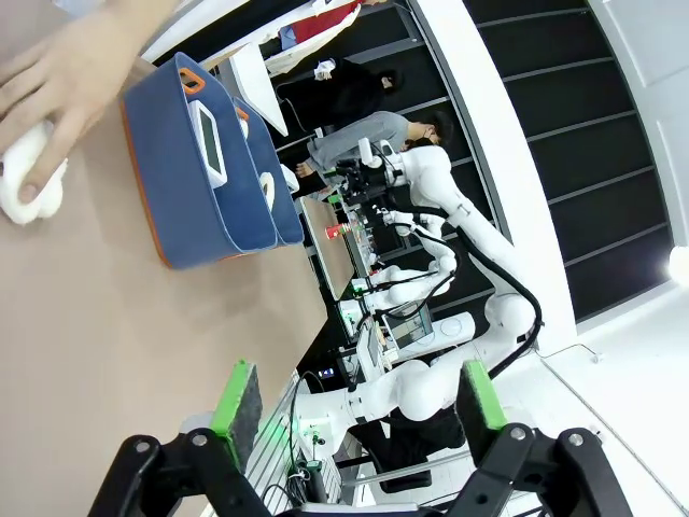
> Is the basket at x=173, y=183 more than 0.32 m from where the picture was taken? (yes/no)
yes
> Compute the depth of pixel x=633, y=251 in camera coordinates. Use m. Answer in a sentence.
The photo places pixel x=633, y=251 at a depth of 3.95 m.
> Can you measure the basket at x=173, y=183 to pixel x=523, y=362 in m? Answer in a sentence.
The distance separating the basket at x=173, y=183 and pixel x=523, y=362 is roughly 4.56 m.
